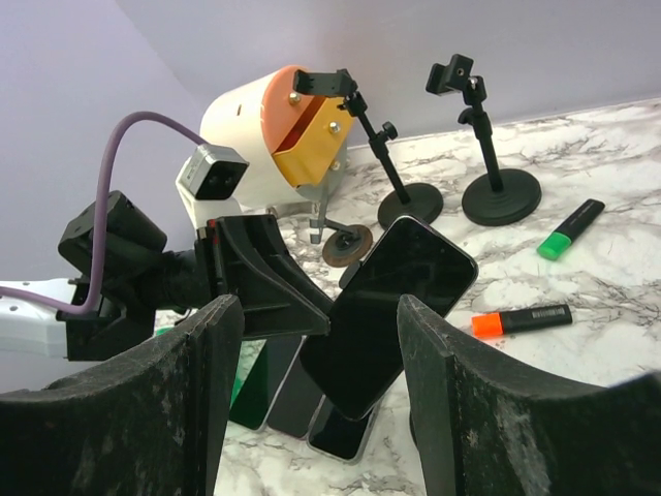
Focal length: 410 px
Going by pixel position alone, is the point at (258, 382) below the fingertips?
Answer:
yes
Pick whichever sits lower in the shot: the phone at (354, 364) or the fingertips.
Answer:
the phone at (354, 364)
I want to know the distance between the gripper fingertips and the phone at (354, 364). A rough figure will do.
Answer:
156 millimetres
